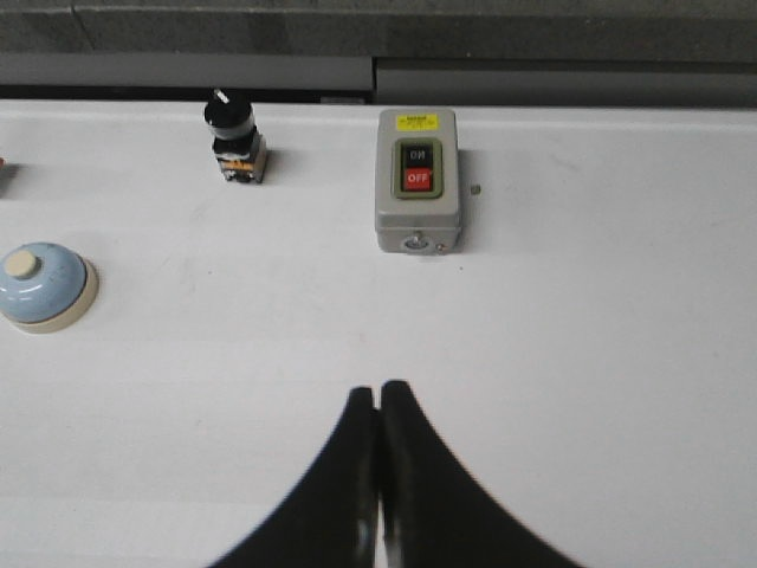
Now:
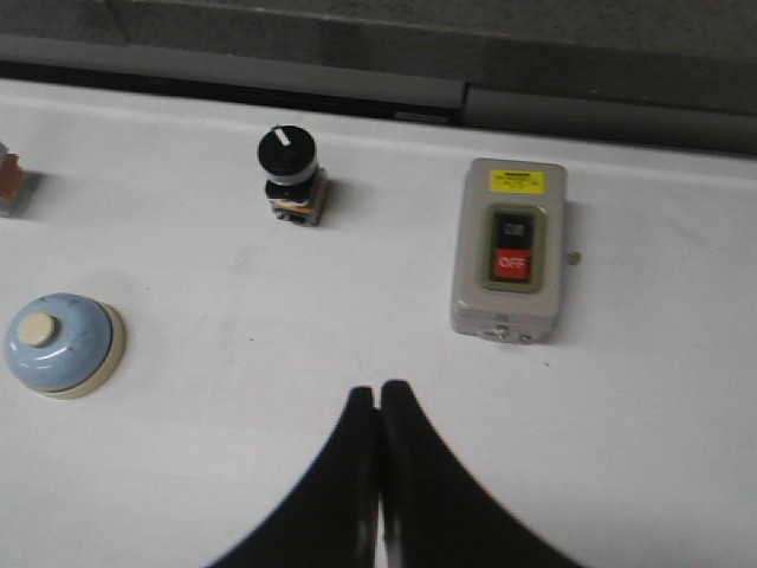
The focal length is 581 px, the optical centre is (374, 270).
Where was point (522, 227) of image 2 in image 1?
[423, 152]
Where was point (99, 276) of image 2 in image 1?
[73, 238]
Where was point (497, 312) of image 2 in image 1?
[410, 216]
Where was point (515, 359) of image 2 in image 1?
[432, 266]
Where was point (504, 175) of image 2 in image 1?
[406, 119]
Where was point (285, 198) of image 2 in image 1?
[230, 151]
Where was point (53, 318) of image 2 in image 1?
[35, 257]
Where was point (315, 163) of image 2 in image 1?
[252, 120]
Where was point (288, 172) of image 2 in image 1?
[229, 125]
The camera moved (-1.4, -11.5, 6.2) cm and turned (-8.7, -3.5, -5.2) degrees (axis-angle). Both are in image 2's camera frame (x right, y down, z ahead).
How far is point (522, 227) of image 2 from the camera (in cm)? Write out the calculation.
Same point in image 1: (423, 152)
Lens distortion: small
Without the rotation = (423, 152) rotated by (8.7, 3.5, 5.2) degrees = (477, 62)
Disparity in y = 62 − 227 = -165 px
Pixels from centre = 62 − 270 = -208 px
Depth = (focal length × move down − pixels from centre × move ahead) / disparity = (581 × (-11.5) − (-208) × 6.2) / (-165) = (-6681.5 − (-1289.6)) / (-165) = -5391.9 / (-165) = 32.7 cm
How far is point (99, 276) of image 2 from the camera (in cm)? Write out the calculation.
Same point in image 1: (73, 238)
Lens distortion: small
Without the rotation = (73, 238) rotated by (8.7, 3.5, 5.2) degrees = (118, 125)
Disparity in y = 125 − 276 = -151 px
Pixels from centre = 125 − 270 = -145 px
Depth = (focal length × move down − pixels from centre × move ahead) / disparity = (581 × (-11.5) − (-145) × 6.2) / (-151) = (-6681.5 − (-899)) / (-151) = -5782.5 / (-151) = 38.3 cm
